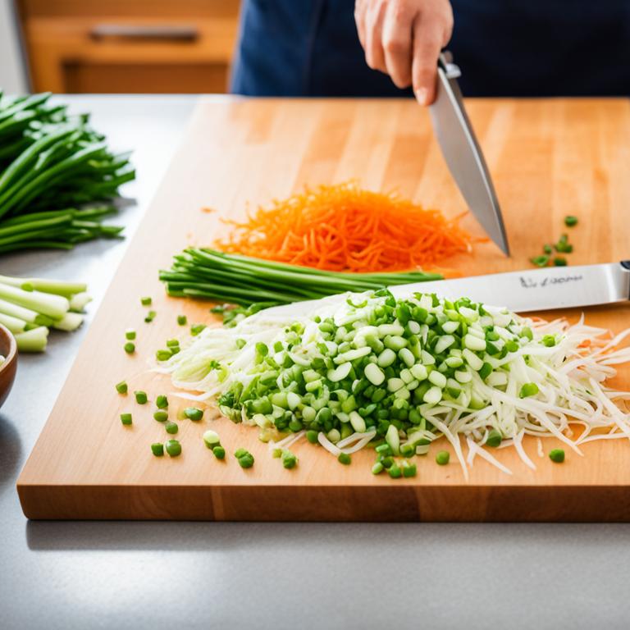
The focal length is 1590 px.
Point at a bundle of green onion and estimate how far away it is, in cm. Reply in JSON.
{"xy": [267, 279], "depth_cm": 109.9}
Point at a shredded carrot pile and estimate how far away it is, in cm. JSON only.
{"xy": [347, 233], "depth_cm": 115.1}
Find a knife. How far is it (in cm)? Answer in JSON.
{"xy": [546, 288], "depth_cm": 108.5}
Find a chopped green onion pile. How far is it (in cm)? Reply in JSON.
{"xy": [415, 379], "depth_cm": 95.0}
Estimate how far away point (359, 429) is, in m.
0.941
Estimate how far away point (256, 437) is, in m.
0.961
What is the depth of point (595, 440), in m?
0.953
